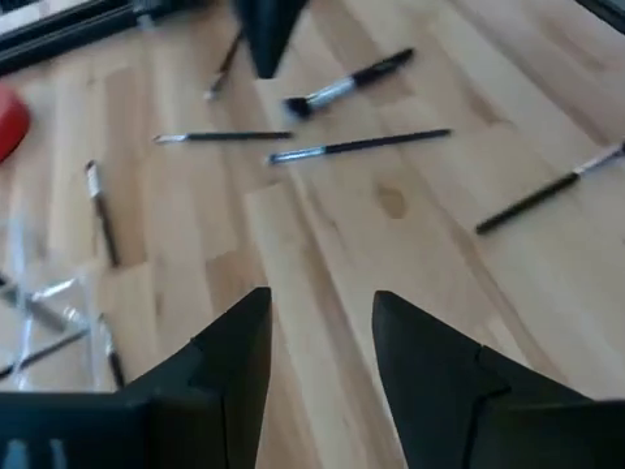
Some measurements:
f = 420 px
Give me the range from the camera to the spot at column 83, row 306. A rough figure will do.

32 centimetres.

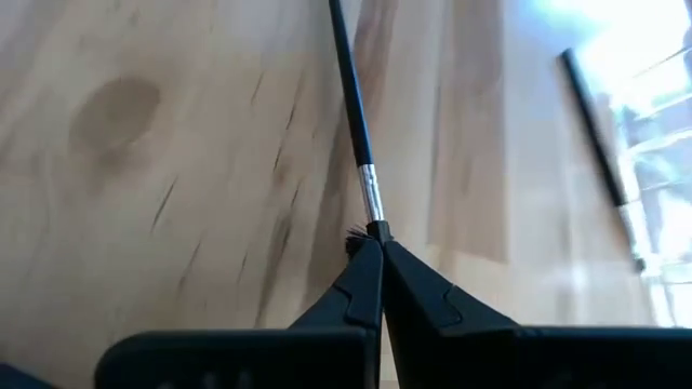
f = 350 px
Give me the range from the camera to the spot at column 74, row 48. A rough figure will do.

10 centimetres.

